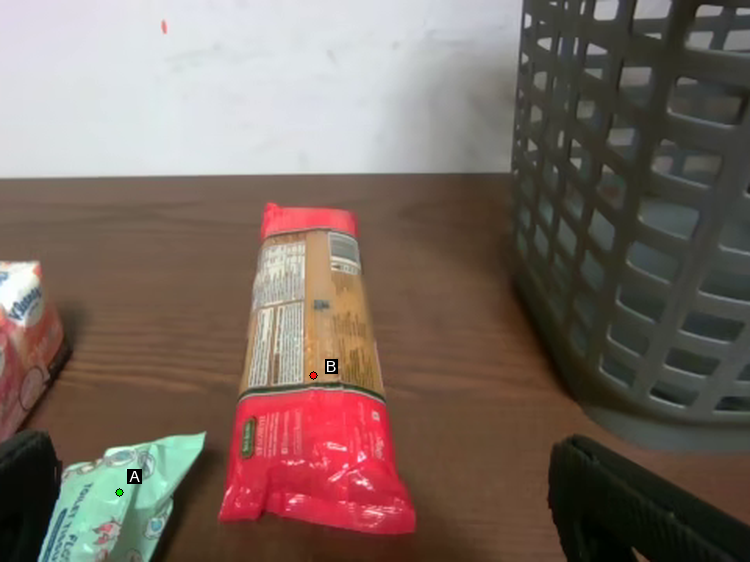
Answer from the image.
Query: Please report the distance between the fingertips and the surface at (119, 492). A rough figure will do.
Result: 0.16 metres
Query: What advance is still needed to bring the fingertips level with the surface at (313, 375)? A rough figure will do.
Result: 0.17 metres
